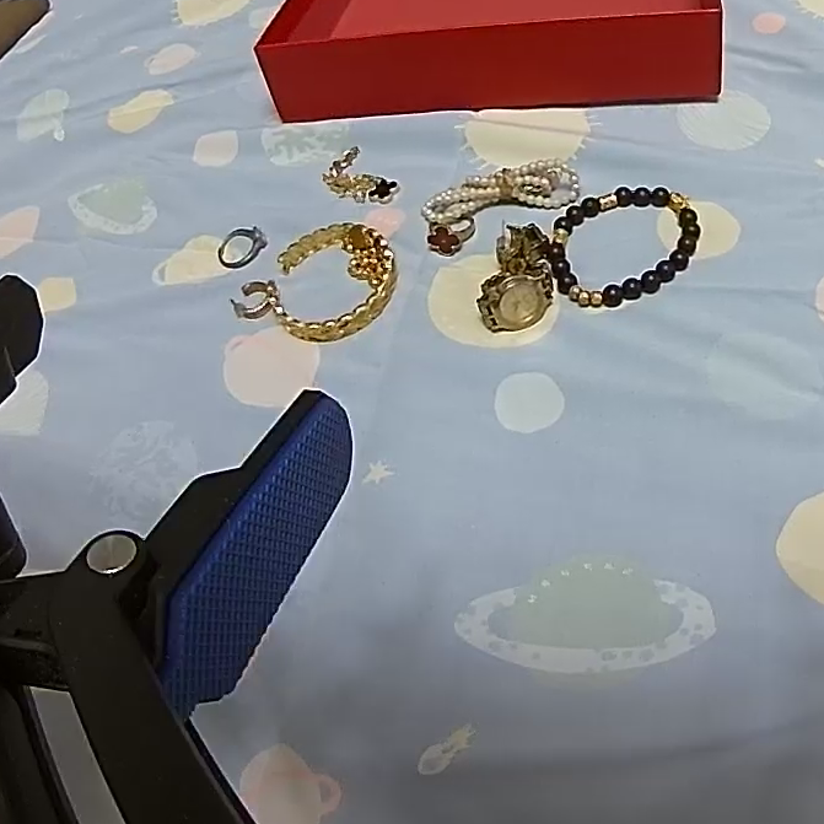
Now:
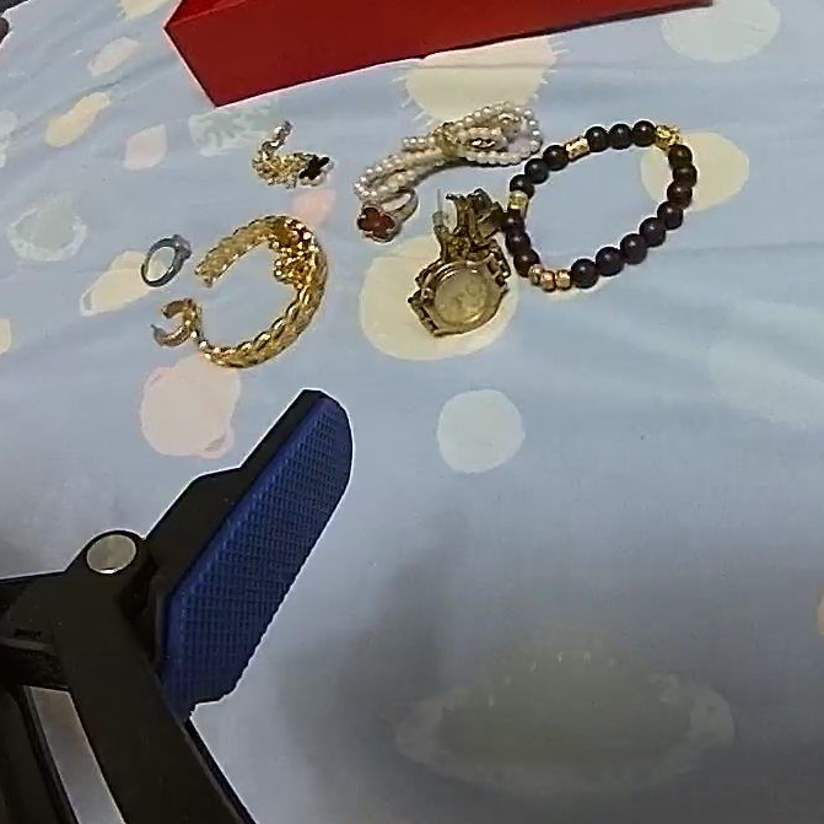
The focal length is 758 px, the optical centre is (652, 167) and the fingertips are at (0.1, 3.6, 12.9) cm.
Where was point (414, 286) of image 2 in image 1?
[480, 291]
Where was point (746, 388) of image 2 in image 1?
[731, 388]
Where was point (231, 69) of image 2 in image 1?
[308, 95]
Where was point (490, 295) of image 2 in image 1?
[539, 304]
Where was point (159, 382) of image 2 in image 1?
[239, 347]
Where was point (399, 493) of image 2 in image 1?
[463, 444]
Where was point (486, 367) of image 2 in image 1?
[536, 357]
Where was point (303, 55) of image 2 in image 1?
[374, 93]
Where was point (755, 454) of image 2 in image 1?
[736, 434]
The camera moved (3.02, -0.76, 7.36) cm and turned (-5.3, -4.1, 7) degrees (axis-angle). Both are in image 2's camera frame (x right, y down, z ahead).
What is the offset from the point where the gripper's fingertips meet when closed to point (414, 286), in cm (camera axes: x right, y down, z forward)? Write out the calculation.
In image 1: (480, 291)
Lens distortion: small
Corrected for the turn = (480, 291) rotated by (5.3, 4.1, -7) degrees = (549, 235)
Parallax in x = 549 - 414 = 135 px
Pixels from centre = 549 - 652 = -103 px
Depth = (focal length · move right - pixels from centre · move ahead) / parallax = (758 · 3.02 - (-103) · 7.36) / 135 = (2289.16 - (-758.08)) / 135 = 3047.24 / 135 = 22.6 cm
Right of the camera ≈ -7.4 cm
Down from the camera ≈ 3.7 cm
Offset = (right, down, depth) - fingertips = (-7.4, 3.7, 22.6) - (0.1, 3.6, 12.9) = (-7.5, 0.1, 9.7) cm
Between the fingers? no
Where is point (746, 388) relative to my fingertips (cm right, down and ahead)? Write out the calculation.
In image 1: (731, 388)
Lens distortion: small
Corrected for the turn = (731, 388) rotated by (5.3, 4.1, -7) degrees = (806, 302)
Parallax in y = 302 - 388 = -86 px
Pixels from centre = 302 - 167 = 135 px
Depth = (focal length · move down - pixels from centre · move ahead) / parallax = (758 · (-0.76) - 135 · 7.36) / (-86) = (-576.08 - 993.6) / (-86) = -1569.68 / (-86) = 18.3 cm
Right of the camera ≈ 2.3 cm
Down from the camera ≈ 5.5 cm
Offset = (right, down, depth) - fingertips = (2.3, 5.5, 18.3) - (0.1, 3.6, 12.9) = (2.2, 1.9, 5.4) cm
Between the fingers? no
